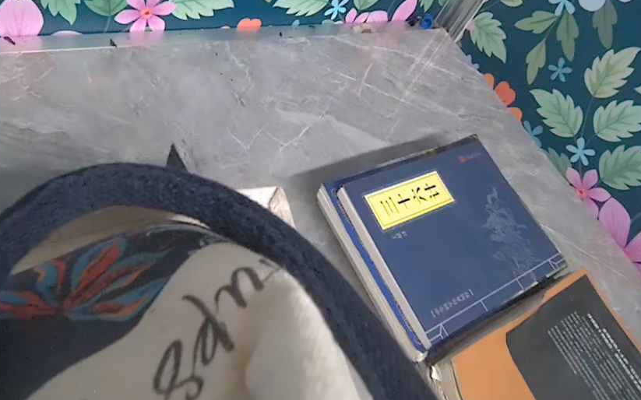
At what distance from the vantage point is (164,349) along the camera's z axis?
112 millimetres

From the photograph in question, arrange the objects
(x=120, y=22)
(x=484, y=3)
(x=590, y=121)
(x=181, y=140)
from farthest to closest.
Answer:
(x=484, y=3) > (x=590, y=121) > (x=120, y=22) > (x=181, y=140)

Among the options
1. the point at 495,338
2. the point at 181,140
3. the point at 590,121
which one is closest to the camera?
the point at 495,338

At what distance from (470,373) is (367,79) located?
0.335 meters

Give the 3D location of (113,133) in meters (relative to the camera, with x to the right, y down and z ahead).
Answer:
(-0.180, -0.055, 0.434)

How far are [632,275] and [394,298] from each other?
339mm

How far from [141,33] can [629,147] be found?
570mm

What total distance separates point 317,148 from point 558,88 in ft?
1.177

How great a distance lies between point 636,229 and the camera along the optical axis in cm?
65.9

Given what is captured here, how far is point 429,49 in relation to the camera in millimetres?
694

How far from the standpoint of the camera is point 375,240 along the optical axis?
0.414m

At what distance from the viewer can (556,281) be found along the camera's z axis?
1.554ft

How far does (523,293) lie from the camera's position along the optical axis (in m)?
0.461

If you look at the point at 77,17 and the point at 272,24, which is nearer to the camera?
the point at 77,17

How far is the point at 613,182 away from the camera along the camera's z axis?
666mm

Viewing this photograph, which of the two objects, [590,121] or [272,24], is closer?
[272,24]

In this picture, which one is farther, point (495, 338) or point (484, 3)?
point (484, 3)

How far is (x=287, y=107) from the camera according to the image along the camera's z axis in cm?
53.4

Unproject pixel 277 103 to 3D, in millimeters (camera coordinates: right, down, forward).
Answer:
(-47, -96, 533)

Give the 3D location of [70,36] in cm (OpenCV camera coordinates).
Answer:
(-24.3, -14.9, 47.4)

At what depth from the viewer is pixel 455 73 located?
0.688 m

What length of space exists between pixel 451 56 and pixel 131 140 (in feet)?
1.481

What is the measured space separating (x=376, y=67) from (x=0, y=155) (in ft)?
1.373
